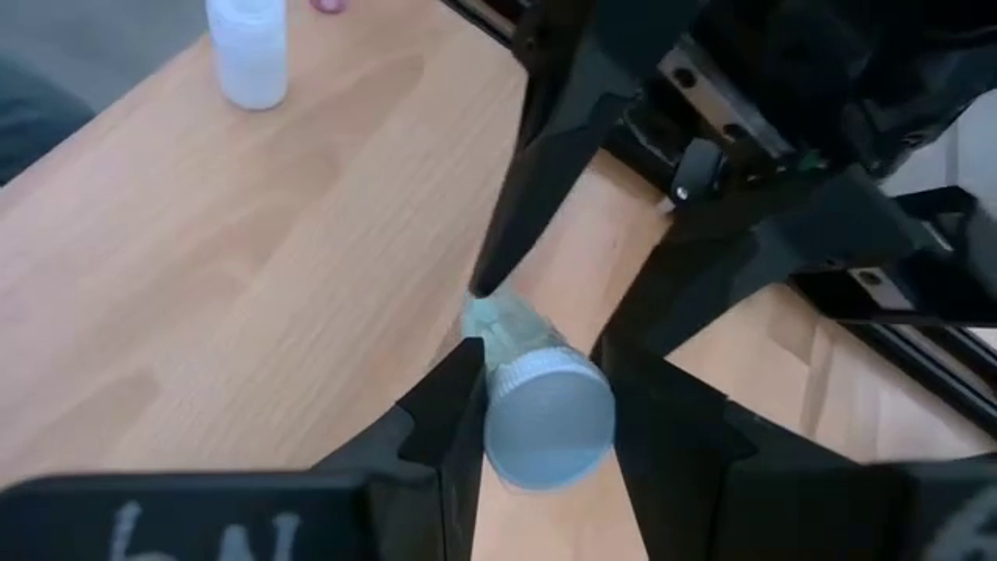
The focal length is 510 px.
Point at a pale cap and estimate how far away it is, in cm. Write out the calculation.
Position in the image: (544, 413)
Endpoints: (549, 348), (549, 490)
Apparent size = 490 − 348 = 142 px
True size ≈ 2.7 cm
Depth = focal length × true size / apparent size = 510 × 2.7 / 142 = 9.7 cm
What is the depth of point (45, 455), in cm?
18.9
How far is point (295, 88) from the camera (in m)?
0.280
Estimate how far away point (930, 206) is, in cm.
12.6
